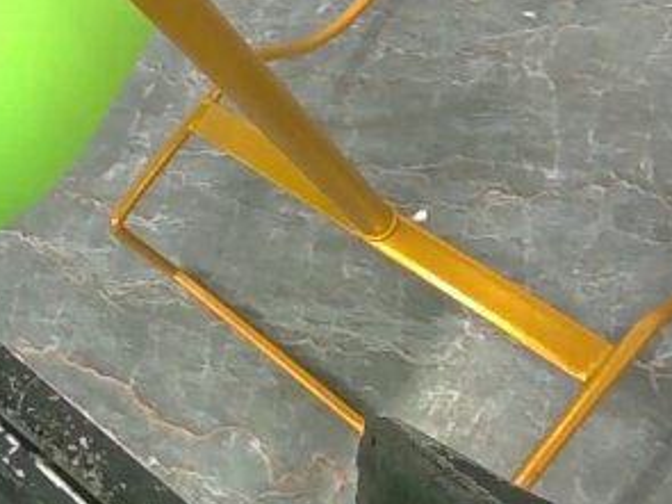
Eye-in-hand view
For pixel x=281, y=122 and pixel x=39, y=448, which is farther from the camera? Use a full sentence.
Of pixel x=281, y=122 and pixel x=39, y=448, the one farther from the camera is pixel x=39, y=448.
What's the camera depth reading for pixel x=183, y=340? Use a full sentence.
The distance from the camera to pixel x=183, y=340 comes out to 357 mm.
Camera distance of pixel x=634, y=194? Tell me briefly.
The range from the camera to pixel x=634, y=194 is 319 mm.
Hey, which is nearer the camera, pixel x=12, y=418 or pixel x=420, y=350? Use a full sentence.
Looking at pixel x=12, y=418 and pixel x=420, y=350, the camera sits closer to pixel x=420, y=350.
